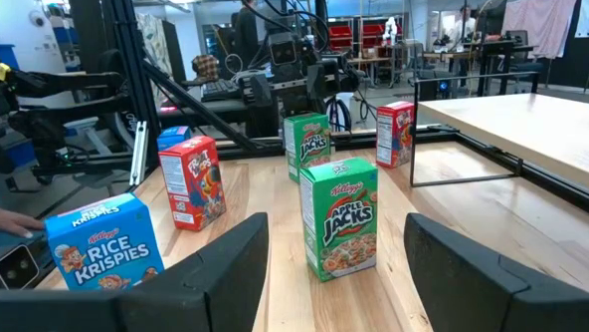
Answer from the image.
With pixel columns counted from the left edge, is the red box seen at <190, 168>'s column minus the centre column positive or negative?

Negative.

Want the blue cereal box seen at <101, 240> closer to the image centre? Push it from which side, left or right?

Left.

